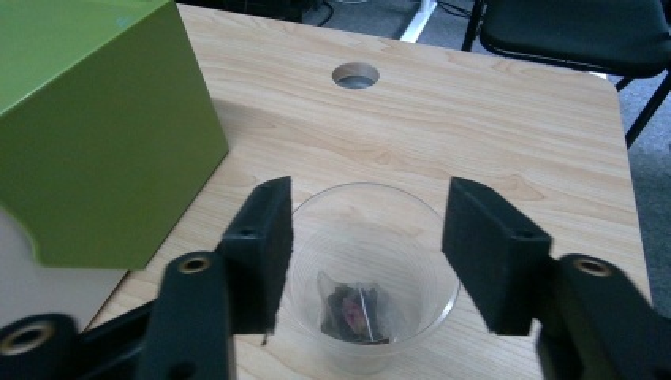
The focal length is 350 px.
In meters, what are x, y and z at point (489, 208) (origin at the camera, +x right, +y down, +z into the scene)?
(0.037, 0.004, 0.082)

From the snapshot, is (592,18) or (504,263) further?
(592,18)

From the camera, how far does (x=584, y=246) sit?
9.12 inches

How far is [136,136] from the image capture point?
0.20 meters

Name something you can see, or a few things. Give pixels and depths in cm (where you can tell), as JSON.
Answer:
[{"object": "clear plastic cup", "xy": [372, 269]}, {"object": "green lid", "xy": [103, 127], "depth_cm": 17.8}]

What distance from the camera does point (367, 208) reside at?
0.525 feet

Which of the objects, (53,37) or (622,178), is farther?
(622,178)

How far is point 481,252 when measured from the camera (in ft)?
0.27

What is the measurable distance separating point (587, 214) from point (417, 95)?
6.99 inches

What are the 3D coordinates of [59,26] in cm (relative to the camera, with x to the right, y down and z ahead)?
(-15.3, -9.1, 19.0)

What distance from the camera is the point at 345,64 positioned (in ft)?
1.25

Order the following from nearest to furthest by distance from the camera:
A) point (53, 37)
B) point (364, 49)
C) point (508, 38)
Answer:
point (53, 37) → point (364, 49) → point (508, 38)

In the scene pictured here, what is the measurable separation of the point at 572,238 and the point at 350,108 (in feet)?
0.69

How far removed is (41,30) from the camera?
18.7 centimetres

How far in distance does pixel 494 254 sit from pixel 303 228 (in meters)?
0.09

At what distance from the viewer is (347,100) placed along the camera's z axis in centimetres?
33.9

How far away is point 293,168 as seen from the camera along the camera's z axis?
0.937 feet

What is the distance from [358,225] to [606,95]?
32.2cm
